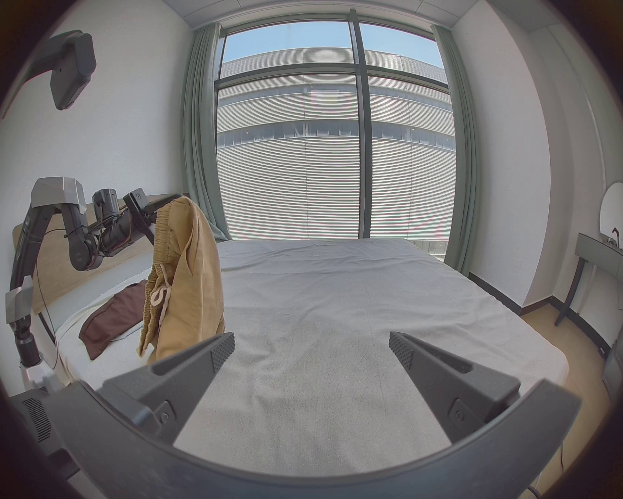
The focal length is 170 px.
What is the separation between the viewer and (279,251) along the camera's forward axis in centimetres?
115.2

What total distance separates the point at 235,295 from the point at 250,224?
103.3 centimetres

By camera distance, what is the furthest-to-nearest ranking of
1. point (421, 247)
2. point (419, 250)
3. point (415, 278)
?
point (421, 247) → point (419, 250) → point (415, 278)

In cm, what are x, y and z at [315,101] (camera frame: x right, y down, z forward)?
(4.1, -136.3, 123.7)

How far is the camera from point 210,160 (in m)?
1.239

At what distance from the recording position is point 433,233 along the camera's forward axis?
144.0 centimetres

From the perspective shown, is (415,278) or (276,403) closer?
(276,403)

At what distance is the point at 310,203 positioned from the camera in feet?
4.937

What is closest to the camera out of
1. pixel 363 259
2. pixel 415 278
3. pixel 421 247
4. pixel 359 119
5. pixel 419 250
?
pixel 415 278

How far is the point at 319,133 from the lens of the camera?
52.17 inches

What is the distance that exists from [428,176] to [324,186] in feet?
3.287

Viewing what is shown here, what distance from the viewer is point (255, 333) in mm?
441

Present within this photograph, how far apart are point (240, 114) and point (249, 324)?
1.757 metres

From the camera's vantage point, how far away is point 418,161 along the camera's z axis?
127.0cm

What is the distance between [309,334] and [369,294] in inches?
11.88

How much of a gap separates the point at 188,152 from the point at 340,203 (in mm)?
1488

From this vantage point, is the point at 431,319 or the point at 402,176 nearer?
the point at 431,319

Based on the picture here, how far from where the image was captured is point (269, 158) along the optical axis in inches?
54.13

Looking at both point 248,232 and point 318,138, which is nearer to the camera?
point 318,138

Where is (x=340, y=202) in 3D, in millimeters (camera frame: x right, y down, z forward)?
(275, -433, 1513)

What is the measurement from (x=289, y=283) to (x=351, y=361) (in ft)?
1.445

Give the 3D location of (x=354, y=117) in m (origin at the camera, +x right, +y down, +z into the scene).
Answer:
(0.402, -1.218, 1.282)

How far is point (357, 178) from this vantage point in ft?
4.763
